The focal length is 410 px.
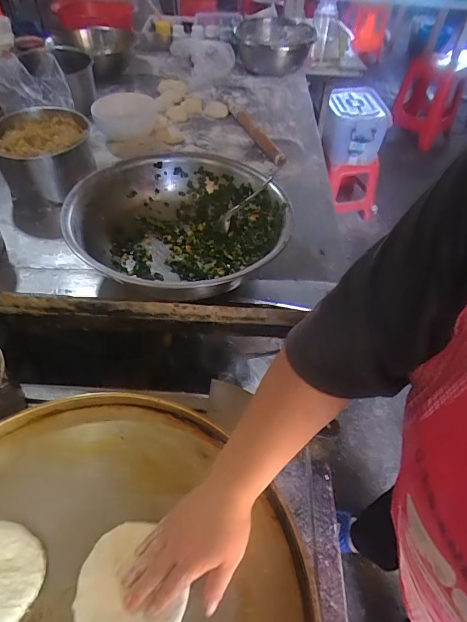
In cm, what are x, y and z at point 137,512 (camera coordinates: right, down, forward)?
(-12.2, 25.6, 51.4)

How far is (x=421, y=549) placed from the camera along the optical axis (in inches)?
14.25

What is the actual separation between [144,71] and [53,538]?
4.521 ft

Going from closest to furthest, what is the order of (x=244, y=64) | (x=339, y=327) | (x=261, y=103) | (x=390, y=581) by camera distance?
1. (x=339, y=327)
2. (x=390, y=581)
3. (x=261, y=103)
4. (x=244, y=64)

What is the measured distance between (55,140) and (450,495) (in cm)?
95.0

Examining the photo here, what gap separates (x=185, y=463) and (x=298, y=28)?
145.6cm

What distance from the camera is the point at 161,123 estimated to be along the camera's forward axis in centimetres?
112.5

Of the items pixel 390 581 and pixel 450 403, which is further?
pixel 390 581

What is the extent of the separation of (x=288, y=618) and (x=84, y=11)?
1.855m

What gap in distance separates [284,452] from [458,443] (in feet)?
0.598

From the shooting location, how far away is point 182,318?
0.665 m

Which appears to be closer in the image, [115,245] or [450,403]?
[450,403]

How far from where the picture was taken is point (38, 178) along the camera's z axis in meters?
0.806

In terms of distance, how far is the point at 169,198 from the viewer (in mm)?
836

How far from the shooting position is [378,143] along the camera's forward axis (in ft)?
5.638

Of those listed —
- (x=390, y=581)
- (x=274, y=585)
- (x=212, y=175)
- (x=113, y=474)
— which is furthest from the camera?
(x=390, y=581)

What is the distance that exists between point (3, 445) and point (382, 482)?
1084 mm

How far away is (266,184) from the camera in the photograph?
0.773 m

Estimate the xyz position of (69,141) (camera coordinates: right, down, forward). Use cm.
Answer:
(-36.0, -37.3, 88.8)

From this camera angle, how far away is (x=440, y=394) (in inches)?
12.05

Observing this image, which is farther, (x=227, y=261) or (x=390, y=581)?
(x=390, y=581)

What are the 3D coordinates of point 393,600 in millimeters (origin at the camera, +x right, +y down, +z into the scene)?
(411, 743, 1040)

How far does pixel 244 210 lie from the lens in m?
0.795
